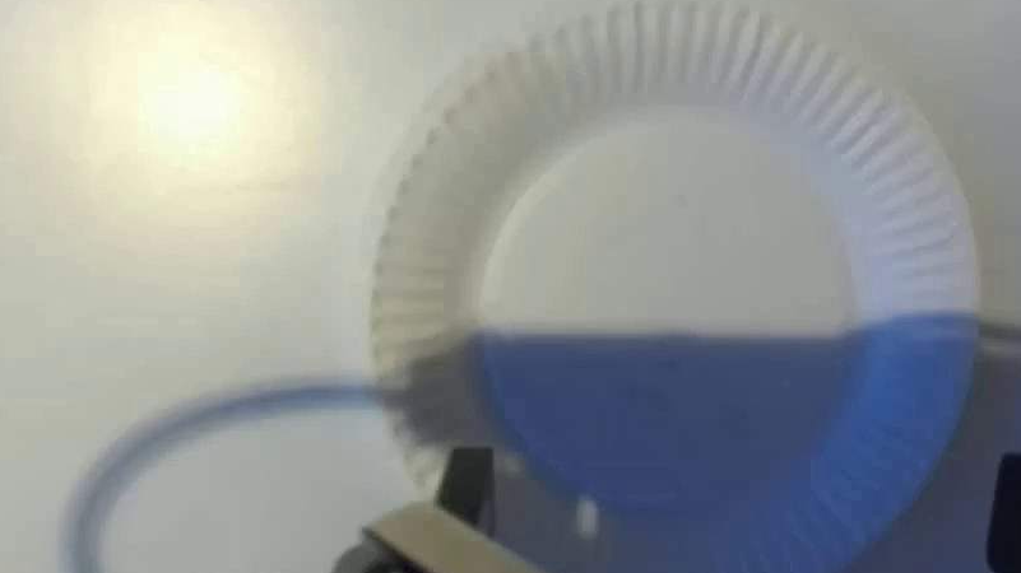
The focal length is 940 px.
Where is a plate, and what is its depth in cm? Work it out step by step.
Location: (669, 234)
Opposite edges: (418, 133), (936, 457)
Apparent span = √((936 − 418)² + (457 − 133)²) = 611 px
Actual span ≈ 22.5 cm
Depth = focal length × actual span / apparent span = 940 × 22.5 / 611 = 34.6 cm
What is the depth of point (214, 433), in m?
0.316
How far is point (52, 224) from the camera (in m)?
0.297
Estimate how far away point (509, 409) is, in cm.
33.1
